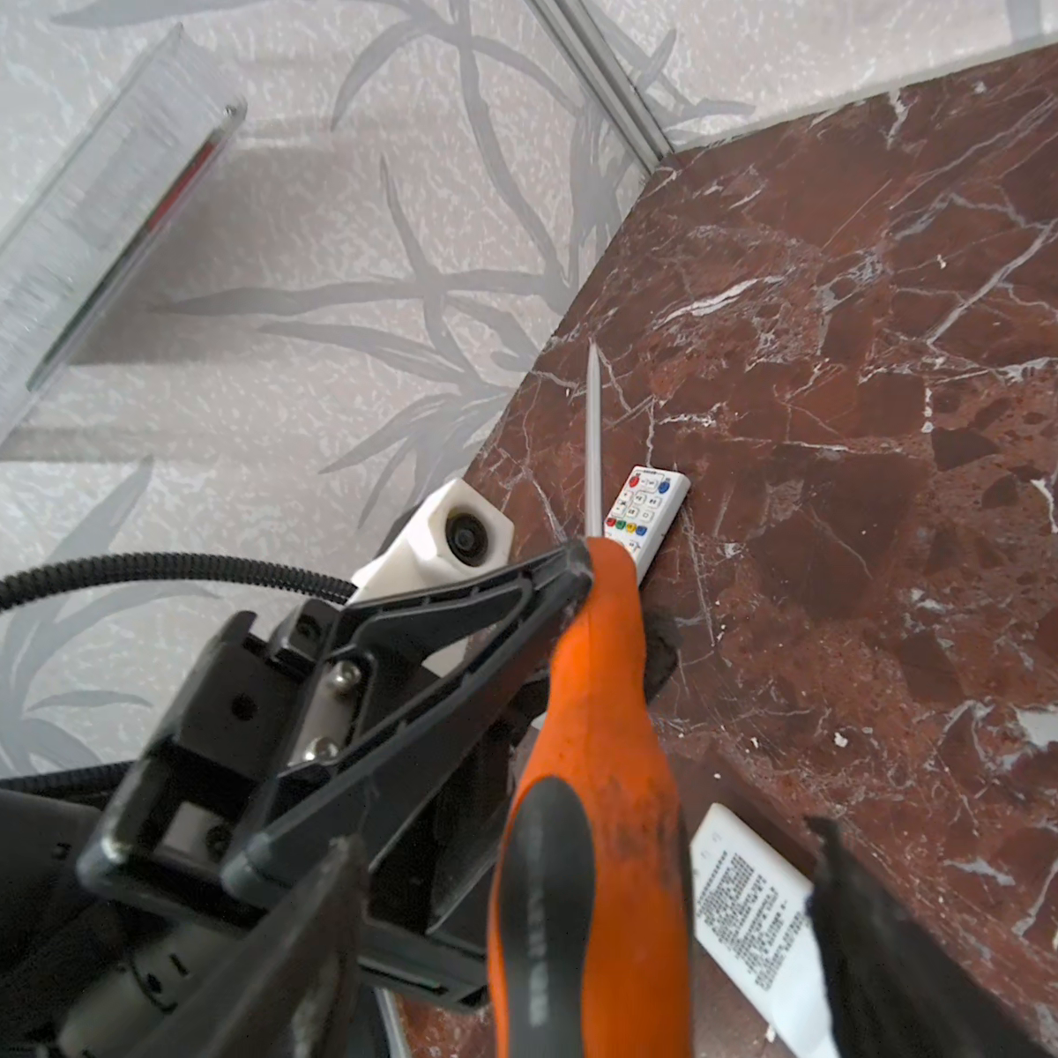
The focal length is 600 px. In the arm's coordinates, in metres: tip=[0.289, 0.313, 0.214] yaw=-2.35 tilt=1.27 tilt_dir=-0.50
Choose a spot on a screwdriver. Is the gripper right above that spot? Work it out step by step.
Screwdriver: at (592, 872)
Going straight down, the gripper lands at: (573, 874)
Offset right in the picture ≈ 0.013 m
Offset up in the picture ≈ -0.003 m
Picture right, in the arm's axes = (cos(yaw), sin(yaw)) = (cos(-2.35), sin(-2.35)) = (-0.703, -0.711)
Picture up, in the arm's axes = (-sin(yaw), cos(yaw)) = (0.711, -0.703)
Move = offset right · picture right + offset up · picture up = 0.013 · (-0.703, -0.711) + (-0.003) · (0.711, -0.703) = (-0.011, -0.007) m
New position = tip + move = (0.289, 0.313) + (-0.011, -0.007) = (0.278, 0.306) m
Length of the move = √((-0.011)² + (-0.007)²) = 0.013 m
Lined up (within 0.02 m)? 0.013 < 0.02, so yes
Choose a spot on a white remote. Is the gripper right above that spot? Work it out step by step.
White remote: at (651, 497)
Going straight down, the gripper lands at: (573, 874)
Offset right in the picture ≈ -0.088 m (as if seen from straight overhead; perspective puts the point's pixel right of the landing spot)
Offset up in the picture ≈ 0.260 m
Picture right, in the arm's axes = (cos(yaw), sin(yaw)) = (cos(-2.35), sin(-2.35)) = (-0.703, -0.711)
Picture up, in the arm's axes = (-sin(yaw), cos(yaw)) = (0.711, -0.703)
Move = offset right · picture right + offset up · picture up = -0.088 · (-0.703, -0.711) + 0.260 · (0.711, -0.703) = (0.247, -0.120) m
New position = tip + move = (0.289, 0.313) + (0.247, -0.120) = (0.536, 0.193) m
Length of the move = √(0.247² + (-0.120)²) = 0.275 m
Lined up (within 0.02 m)? 0.275 ≥ 0.02, so no
